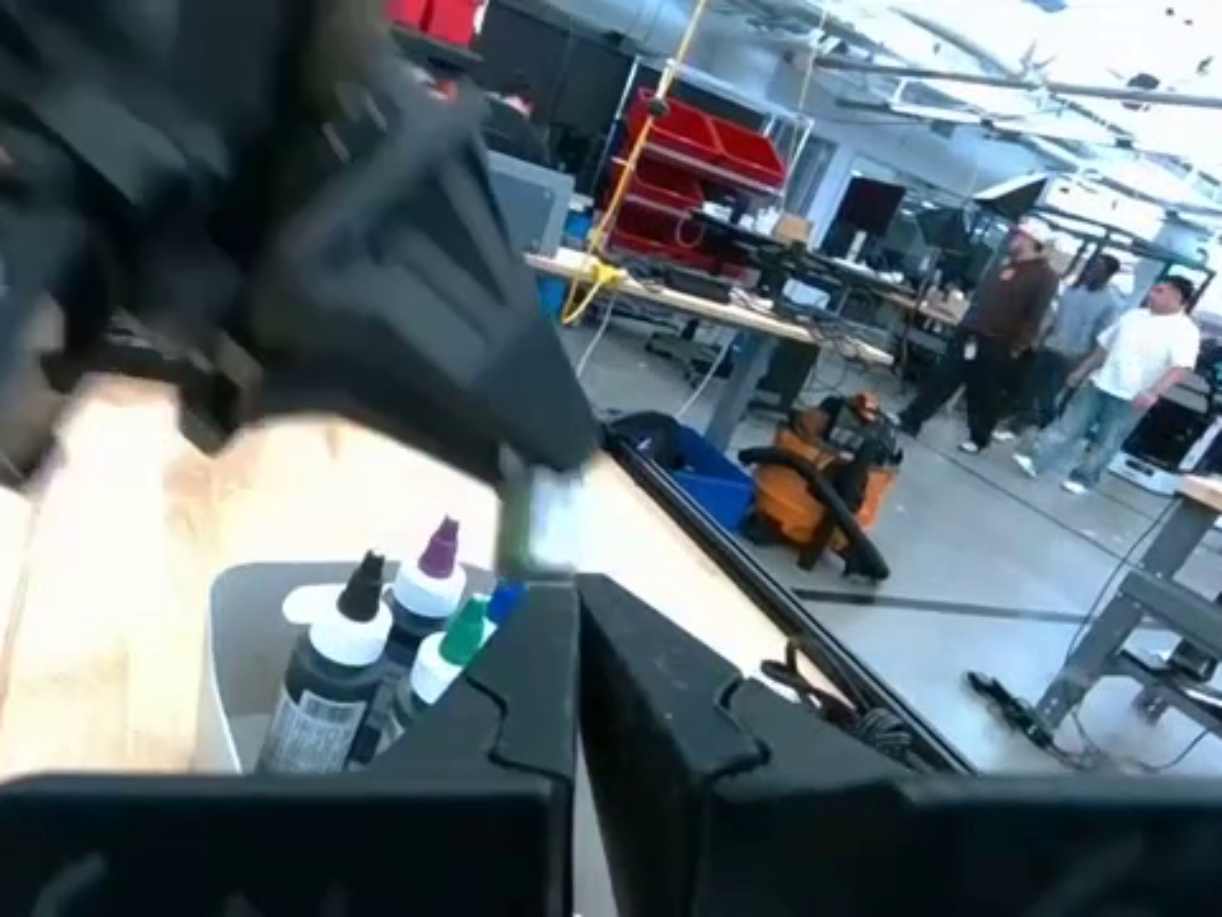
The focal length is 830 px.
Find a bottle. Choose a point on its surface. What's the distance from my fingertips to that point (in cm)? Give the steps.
Where the fingertips would meet: pixel (572, 603), depth ≈ 10.9 cm
Bottle: pixel (332, 673), depth ≈ 29.5 cm
Ahead = object depth − fingertip depth = 29.5 − 10.9 = 18.6 cm
Right of the fingertips ≈ -6.8 cm
Down from the fingertips ≈ 5.7 cm
Total distance = √(ahead² + right² + down²) = √(18.6² + (-6.8)² + 5.7²) = 20.6 cm
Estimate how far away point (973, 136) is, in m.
4.943
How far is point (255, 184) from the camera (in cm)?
15.1
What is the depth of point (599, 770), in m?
0.087
